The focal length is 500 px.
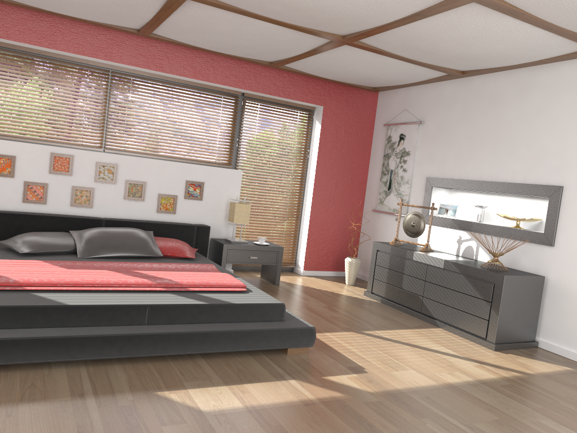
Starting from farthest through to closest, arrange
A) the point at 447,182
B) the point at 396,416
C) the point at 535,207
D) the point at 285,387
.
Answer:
1. the point at 447,182
2. the point at 535,207
3. the point at 285,387
4. the point at 396,416

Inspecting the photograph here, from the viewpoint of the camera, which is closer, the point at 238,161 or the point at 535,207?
the point at 535,207

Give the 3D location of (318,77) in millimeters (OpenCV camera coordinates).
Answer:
(339, -1593, 5730)

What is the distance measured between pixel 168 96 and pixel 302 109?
5.54 ft

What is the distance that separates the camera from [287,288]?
5346 millimetres

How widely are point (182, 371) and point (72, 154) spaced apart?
2.86 metres

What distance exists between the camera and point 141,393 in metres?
2.49

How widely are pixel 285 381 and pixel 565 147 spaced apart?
10.1ft

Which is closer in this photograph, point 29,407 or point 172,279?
point 29,407

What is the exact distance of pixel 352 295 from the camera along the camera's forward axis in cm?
543

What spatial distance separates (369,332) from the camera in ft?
13.3

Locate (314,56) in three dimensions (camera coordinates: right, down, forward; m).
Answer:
(0.25, -1.55, 4.83)

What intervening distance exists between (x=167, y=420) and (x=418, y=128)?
14.7 ft

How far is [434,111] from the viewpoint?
218 inches

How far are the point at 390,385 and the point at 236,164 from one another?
3.53m

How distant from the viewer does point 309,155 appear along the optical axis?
633cm

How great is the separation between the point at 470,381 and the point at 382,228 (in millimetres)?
3117

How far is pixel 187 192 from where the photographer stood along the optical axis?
534 centimetres

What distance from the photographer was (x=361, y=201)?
6.53 meters

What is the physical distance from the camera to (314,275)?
630 centimetres

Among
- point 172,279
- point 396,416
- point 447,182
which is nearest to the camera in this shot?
point 396,416

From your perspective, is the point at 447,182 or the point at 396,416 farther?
the point at 447,182

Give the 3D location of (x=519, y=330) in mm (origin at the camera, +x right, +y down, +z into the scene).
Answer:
(1894, 936, 4101)
